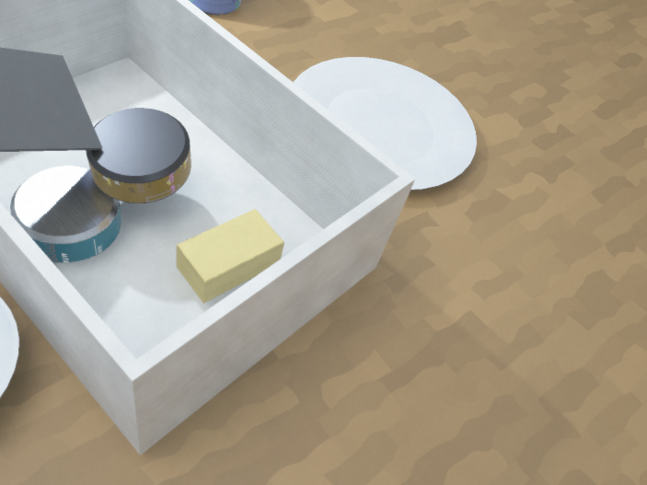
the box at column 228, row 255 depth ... 19.9 in
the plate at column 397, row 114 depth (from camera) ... 28.0 in
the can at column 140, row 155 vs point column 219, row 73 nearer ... The can at column 140, row 155
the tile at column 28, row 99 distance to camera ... 18.1 in
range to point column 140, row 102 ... 25.3 in
